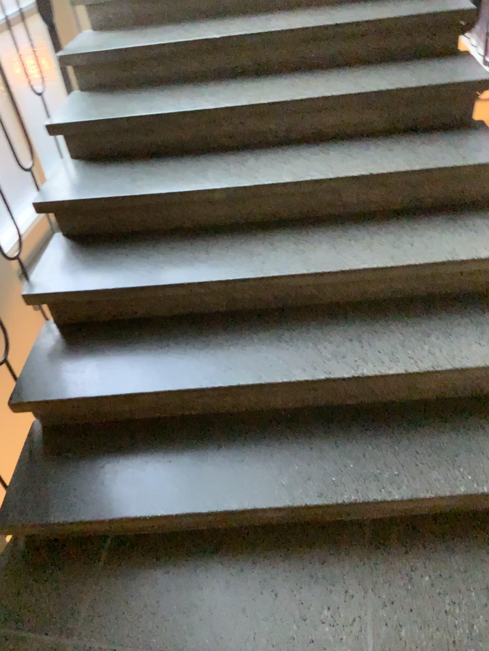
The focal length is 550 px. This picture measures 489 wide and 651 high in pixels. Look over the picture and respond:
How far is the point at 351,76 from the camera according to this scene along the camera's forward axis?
204cm

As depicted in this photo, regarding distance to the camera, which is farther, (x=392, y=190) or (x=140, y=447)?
(x=392, y=190)

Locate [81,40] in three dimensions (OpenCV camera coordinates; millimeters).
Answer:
(-654, -1125, 2205)

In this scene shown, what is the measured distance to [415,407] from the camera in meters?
1.63

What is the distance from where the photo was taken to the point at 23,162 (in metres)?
2.49

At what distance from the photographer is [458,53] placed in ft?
6.92

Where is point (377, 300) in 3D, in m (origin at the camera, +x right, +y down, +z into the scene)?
(0.43, -0.06, 1.77)

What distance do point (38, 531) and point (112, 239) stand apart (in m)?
1.00

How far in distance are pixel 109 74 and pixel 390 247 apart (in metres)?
1.37

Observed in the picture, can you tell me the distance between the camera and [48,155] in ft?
7.45

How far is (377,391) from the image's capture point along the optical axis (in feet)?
5.32

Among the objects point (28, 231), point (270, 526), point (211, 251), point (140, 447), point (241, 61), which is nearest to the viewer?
point (270, 526)

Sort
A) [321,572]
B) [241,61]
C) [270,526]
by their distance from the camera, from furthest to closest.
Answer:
[241,61] > [270,526] > [321,572]

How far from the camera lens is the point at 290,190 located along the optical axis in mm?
1868

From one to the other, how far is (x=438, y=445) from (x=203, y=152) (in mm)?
1326

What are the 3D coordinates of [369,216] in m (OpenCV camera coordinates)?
(0.44, -0.35, 1.88)

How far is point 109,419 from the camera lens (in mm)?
1687

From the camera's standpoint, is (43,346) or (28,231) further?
(28,231)

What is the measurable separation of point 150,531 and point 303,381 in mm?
598

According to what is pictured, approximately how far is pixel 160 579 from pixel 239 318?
0.81m

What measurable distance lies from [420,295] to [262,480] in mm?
783

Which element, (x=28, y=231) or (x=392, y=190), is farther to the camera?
(x=28, y=231)

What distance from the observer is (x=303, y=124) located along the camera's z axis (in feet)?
6.53
